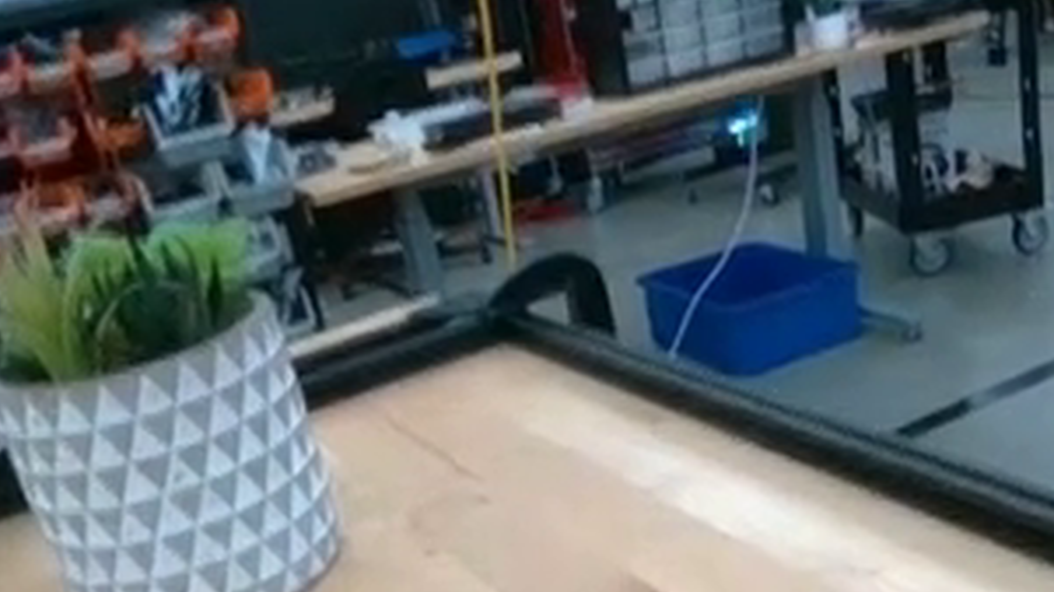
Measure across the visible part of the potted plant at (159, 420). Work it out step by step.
Physical size ≈ 12.3 cm
Edges: (16, 468), (295, 375)
Size in pixels = √((295 − 16)² + (468 − 375)²) = 294 px
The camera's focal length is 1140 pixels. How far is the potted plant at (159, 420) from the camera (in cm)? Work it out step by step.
Depth = focal length × physical size ÷ size in pixels = 1140 × 12.3 ÷ 294 = 47.7 cm
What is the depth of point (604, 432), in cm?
61.2
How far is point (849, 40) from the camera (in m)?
2.668
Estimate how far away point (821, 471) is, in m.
0.519
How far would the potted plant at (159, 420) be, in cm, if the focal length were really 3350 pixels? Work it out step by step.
Depth = focal length × physical size ÷ size in pixels = 3350 × 12.3 ÷ 294 = 140.2 cm
